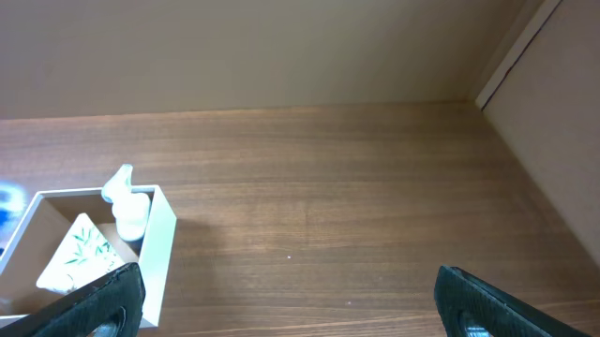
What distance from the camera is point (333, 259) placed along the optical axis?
1.682ft

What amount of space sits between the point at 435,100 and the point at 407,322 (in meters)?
0.574

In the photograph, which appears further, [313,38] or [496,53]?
[496,53]

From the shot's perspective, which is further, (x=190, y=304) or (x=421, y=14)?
(x=421, y=14)

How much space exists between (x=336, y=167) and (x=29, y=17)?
2.073 feet

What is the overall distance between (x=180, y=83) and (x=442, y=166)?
607 millimetres

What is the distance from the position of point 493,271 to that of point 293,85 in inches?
21.39

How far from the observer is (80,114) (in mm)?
727

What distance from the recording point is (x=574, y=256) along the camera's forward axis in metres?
0.525

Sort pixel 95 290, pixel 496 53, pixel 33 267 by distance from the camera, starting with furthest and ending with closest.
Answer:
pixel 496 53 → pixel 33 267 → pixel 95 290

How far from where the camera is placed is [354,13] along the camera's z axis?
59.2 centimetres

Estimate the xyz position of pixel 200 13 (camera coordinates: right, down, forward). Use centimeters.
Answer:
(-18.1, -28.8, 56.4)

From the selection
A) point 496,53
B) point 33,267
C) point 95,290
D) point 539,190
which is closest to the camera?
point 95,290

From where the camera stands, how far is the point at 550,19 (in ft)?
1.956

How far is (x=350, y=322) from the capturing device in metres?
0.450

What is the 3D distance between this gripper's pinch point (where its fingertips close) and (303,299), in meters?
0.412

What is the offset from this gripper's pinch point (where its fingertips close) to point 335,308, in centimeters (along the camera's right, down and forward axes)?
(5.8, 18.0, 36.7)

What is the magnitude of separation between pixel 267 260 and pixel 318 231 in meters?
0.103

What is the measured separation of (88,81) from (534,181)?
981mm

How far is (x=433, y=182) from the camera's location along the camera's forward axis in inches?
24.61

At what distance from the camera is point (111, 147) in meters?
0.666

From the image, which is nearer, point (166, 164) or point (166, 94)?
point (166, 164)

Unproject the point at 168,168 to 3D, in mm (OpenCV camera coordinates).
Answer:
(-268, 3, 631)

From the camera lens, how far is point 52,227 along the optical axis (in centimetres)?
47.6

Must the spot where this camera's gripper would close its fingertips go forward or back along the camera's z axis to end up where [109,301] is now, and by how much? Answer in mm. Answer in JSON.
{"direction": "back", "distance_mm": 19}

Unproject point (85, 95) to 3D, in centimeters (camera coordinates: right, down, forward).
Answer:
(-48.2, -16.3, 68.7)

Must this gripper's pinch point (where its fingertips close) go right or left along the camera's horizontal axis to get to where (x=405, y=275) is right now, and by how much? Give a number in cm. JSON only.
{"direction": "right", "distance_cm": 17.8}
